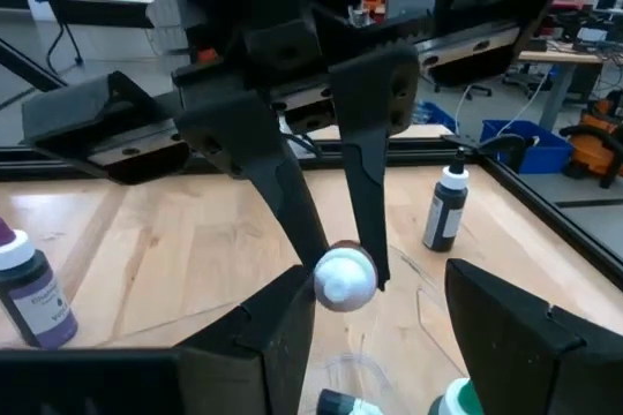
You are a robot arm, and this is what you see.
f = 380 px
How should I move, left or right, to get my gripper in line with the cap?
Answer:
left
